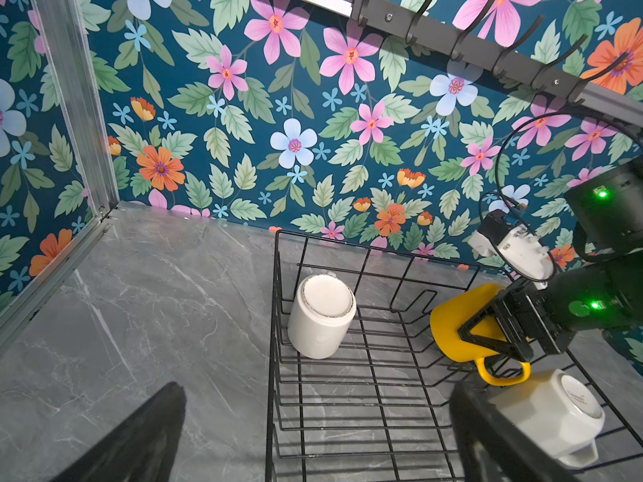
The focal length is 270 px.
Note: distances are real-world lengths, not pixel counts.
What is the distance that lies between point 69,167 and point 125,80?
0.169 metres

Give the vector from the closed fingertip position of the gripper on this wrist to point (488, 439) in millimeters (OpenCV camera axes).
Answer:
(45, -1, -23)

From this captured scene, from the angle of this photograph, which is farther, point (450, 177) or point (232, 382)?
point (450, 177)

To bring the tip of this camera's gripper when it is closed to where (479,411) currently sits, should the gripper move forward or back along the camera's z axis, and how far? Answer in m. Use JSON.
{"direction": "back", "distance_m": 0.018}

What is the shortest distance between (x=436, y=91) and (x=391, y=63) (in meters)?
0.097

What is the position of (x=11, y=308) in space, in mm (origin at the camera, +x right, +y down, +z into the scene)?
(-402, 82, 346)

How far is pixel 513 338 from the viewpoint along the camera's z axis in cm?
29.0

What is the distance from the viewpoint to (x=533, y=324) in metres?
0.282

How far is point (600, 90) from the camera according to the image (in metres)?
0.449

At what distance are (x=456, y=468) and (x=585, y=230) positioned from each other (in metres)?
0.309

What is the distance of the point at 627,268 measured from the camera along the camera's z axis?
9.02 inches

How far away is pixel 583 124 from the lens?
0.519 meters

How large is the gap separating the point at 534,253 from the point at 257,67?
0.464 meters

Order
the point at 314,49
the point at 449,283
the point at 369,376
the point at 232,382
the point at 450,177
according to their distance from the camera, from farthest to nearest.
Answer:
the point at 449,283, the point at 450,177, the point at 314,49, the point at 369,376, the point at 232,382

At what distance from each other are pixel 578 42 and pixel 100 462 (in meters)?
0.655

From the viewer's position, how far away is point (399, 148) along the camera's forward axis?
53.7 centimetres

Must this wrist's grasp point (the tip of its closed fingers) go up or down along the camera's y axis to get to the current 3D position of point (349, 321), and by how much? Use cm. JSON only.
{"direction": "down", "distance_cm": 4.8}

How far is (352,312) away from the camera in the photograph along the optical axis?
356 millimetres

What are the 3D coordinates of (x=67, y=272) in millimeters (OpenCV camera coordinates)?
(-377, 44, 398)

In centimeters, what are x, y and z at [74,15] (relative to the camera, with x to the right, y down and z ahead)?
(-35.8, -30.8, 39.1)

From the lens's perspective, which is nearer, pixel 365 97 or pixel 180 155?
pixel 365 97

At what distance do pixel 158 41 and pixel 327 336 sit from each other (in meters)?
0.488

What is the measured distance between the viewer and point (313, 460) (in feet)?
1.024

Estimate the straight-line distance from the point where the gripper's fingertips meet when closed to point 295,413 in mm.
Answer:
293

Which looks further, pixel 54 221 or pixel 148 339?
pixel 54 221

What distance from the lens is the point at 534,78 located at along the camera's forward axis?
427 millimetres

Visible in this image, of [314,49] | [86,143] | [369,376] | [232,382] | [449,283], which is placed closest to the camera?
[232,382]
